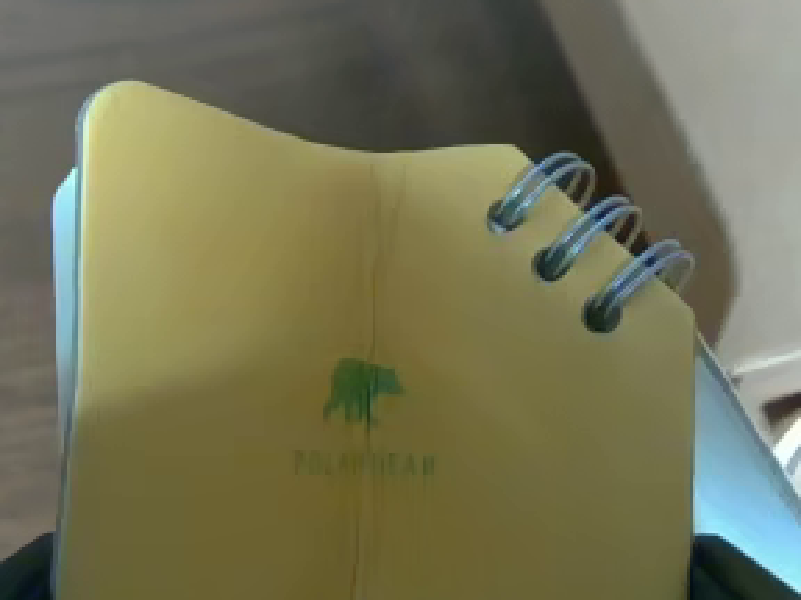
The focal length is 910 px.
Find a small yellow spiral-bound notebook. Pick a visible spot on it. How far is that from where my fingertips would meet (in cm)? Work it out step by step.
Where the fingertips would meet: at (364, 584), depth ≈ 9.5 cm
Small yellow spiral-bound notebook: at (376, 348), depth ≈ 8.8 cm
Ahead = object depth - fingertip depth = 8.8 - 9.5 = -0.7 cm
Right of the fingertips ≈ 0.1 cm
Down from the fingertips ≈ -2.6 cm
Distance = √(ahead² + right² + down²) = √((-0.7)² + 0.1² + (-2.6)²) = 2.7 cm
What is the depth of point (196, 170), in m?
0.09
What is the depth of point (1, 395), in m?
0.26
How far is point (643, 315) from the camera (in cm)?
8.9
